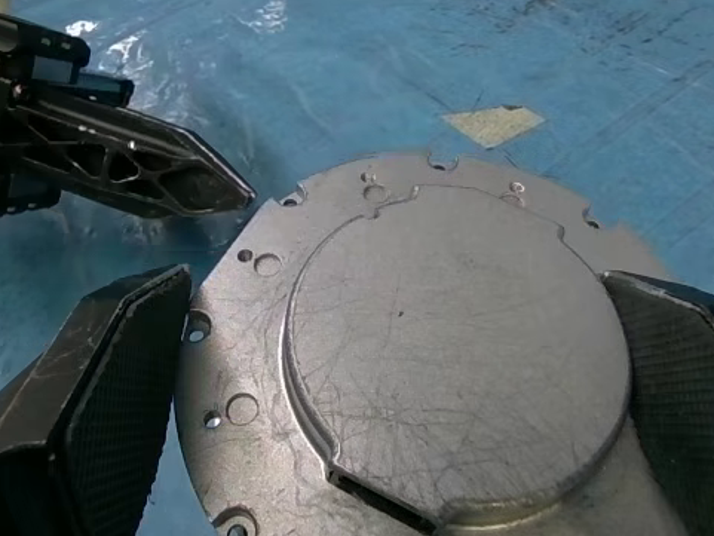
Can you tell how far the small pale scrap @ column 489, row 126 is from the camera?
About 21.2cm.
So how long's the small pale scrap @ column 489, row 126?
About 2.9cm.
